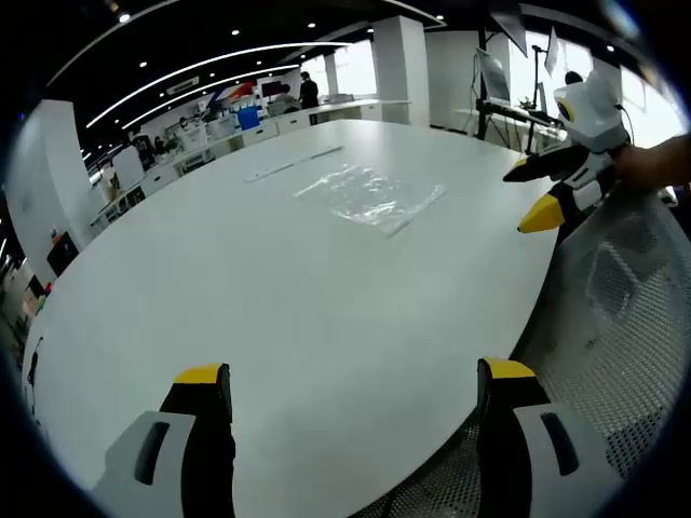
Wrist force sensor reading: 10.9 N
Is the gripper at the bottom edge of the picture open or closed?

Open

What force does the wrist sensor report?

10.9 N

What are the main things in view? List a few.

White table, clear plastic, grippers, mesh chair, people

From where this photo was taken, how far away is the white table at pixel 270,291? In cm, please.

Close to 22.6 centimetres.

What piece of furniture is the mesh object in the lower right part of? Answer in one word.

Chair

